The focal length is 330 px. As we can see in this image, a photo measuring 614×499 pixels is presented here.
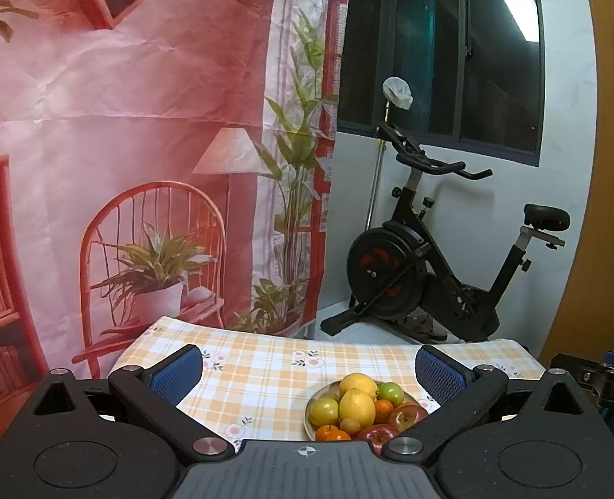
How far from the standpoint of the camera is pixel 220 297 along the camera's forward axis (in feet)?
2.995

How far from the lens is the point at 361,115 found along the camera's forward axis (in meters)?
1.870

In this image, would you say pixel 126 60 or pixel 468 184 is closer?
pixel 126 60

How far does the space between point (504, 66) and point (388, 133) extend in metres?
0.814

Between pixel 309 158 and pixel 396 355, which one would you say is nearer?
pixel 396 355

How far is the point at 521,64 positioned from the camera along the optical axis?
1.240 meters

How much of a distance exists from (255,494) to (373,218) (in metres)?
1.940

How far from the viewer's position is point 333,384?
1.701 ft

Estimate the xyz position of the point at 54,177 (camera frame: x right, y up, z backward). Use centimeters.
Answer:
(-45.8, 13.9, -46.4)

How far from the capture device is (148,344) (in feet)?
1.981

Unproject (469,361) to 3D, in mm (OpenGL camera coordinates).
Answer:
(359, -242, -638)

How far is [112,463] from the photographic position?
1.80 inches

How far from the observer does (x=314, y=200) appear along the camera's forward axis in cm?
116.4

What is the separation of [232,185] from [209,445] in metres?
0.832

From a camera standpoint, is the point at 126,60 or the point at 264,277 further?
the point at 264,277

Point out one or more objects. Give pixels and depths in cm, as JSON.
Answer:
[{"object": "table", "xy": [266, 368], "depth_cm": 58.5}]

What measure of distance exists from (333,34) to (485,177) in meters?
0.979

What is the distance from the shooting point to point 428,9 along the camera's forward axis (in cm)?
159.5
